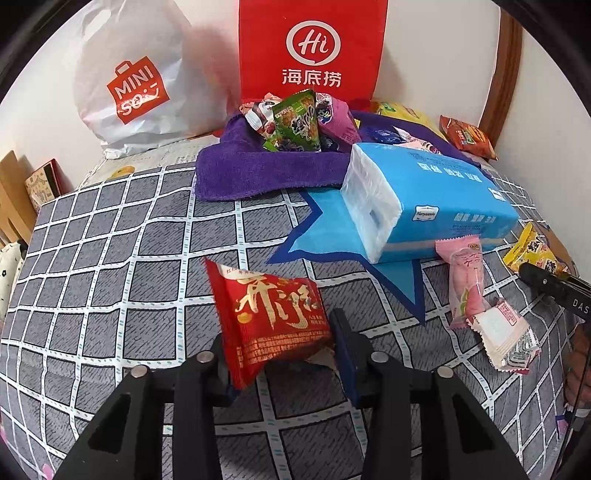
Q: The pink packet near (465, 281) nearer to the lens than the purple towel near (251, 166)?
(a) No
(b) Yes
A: (b)
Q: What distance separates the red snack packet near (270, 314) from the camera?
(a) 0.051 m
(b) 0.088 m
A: (b)
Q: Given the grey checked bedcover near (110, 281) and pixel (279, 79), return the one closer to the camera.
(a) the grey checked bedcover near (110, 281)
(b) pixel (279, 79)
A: (a)
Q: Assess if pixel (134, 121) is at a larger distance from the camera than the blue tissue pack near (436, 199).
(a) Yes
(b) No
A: (a)
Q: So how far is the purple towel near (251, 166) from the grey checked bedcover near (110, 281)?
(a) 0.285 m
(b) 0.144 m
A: (b)
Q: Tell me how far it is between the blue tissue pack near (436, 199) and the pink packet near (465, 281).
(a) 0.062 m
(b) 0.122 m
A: (a)
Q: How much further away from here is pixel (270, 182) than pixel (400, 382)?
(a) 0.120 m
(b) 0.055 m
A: (a)
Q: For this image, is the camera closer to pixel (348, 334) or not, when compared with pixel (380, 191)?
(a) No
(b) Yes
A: (b)
